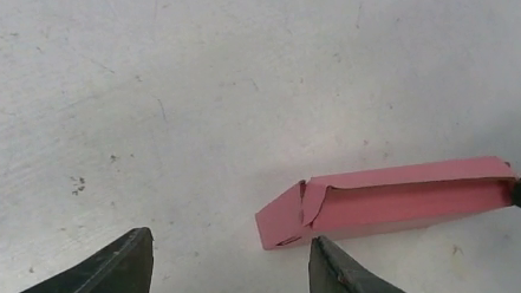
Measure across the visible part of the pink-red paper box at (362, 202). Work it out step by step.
Actual size: about 14.7 cm
Endpoints: (257, 218), (515, 180)
Size in the image = sqrt((515 - 257)^2 + (218 - 180)^2) = 261 px
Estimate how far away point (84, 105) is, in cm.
29.2
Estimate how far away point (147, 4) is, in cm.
31.9
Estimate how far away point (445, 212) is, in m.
0.245
